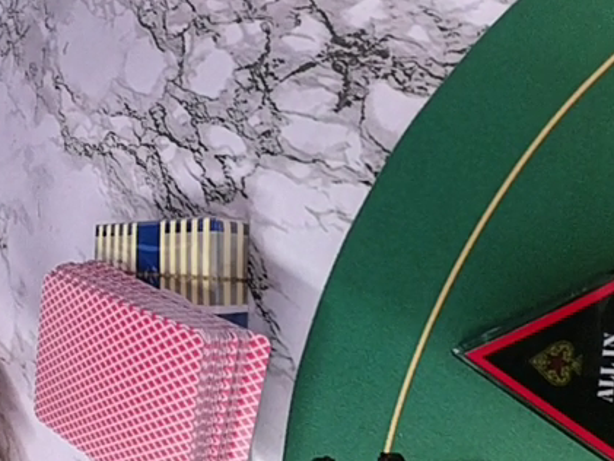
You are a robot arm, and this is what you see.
### does the spot at [228, 164] exceed 10 centimetres in distance from the camera
(yes/no)
Yes.

### does the spot at [391, 250] exceed 37 centimetres in distance from the camera
(yes/no)
No.

### does the spot at [479, 188] exceed 20 centimetres in distance from the camera
(yes/no)
No.

### does the spot at [201, 333] exceed 20 centimetres in distance from the camera
(yes/no)
No.

### does the spot at [484, 310] exceed 7.7 centimetres in distance from the camera
(yes/no)
Yes.

